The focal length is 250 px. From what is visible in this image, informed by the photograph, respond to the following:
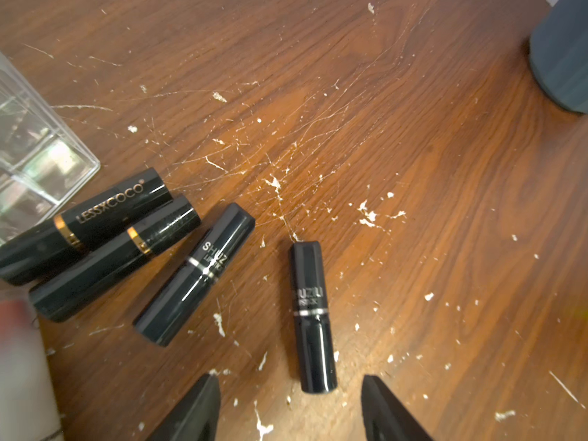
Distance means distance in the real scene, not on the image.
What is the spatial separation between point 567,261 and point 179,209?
31.5cm

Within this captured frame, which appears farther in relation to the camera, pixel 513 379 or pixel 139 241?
pixel 513 379

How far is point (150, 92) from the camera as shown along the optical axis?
165mm

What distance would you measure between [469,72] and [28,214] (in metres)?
0.355

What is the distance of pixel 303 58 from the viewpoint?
207mm

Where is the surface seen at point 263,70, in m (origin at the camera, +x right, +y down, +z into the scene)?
(-0.023, -0.104, 0.194)

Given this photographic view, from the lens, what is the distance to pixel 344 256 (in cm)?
16.7

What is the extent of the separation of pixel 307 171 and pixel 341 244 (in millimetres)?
53

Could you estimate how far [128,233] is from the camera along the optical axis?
0.394 feet

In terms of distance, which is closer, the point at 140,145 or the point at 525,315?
the point at 140,145

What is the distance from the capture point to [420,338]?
0.541 feet

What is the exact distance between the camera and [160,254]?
138 millimetres

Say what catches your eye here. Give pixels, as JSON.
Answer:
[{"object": "grey pot", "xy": [583, 53]}]

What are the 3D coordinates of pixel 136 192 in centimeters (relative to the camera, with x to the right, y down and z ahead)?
(-8.1, -1.3, 12.7)

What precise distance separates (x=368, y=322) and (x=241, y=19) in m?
0.229

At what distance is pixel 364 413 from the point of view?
0.086 m

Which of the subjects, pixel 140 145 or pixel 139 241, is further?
pixel 140 145

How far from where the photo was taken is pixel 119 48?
16.8 cm
